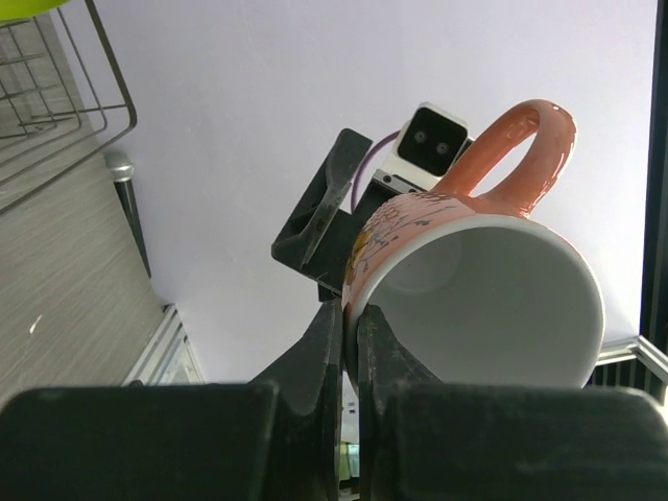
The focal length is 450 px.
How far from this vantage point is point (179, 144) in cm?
76.3

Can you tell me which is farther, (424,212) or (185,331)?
(185,331)

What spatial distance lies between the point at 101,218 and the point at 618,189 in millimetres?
888

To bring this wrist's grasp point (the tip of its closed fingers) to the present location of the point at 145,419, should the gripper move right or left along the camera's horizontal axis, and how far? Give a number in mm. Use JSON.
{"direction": "left", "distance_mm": 18}

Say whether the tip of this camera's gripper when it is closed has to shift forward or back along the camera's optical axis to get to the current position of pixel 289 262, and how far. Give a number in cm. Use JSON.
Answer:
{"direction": "forward", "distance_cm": 11.5}

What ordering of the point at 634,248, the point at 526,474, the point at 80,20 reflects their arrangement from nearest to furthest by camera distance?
the point at 526,474
the point at 80,20
the point at 634,248

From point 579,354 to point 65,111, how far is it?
716mm

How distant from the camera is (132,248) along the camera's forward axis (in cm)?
75.5

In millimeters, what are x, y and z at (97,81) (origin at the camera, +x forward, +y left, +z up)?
(716, 368, 263)

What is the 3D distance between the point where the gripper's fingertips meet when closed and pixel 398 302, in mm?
56

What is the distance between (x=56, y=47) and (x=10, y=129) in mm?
203

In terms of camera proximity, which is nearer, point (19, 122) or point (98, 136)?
point (19, 122)

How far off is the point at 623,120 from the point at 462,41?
1.070 ft

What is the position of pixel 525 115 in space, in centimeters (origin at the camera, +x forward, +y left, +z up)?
(15.4, -6.7, 4.7)

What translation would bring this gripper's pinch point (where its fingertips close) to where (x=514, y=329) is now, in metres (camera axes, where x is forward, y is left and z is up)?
(0.018, -0.064, -0.011)

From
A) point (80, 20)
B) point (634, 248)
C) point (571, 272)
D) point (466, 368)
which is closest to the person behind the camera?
point (571, 272)

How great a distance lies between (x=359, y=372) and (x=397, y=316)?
0.368ft

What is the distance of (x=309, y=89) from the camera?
0.734 meters

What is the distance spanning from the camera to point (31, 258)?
522mm

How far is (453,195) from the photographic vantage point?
0.157m

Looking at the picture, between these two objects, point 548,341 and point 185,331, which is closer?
point 548,341

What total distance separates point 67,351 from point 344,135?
0.458 m

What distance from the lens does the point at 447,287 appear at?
198 mm

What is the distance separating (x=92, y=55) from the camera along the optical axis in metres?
0.702

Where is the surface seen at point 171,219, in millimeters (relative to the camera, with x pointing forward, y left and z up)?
(813, 287, 55)

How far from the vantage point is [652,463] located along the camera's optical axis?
0.097 feet

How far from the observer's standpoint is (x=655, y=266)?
2.486 metres
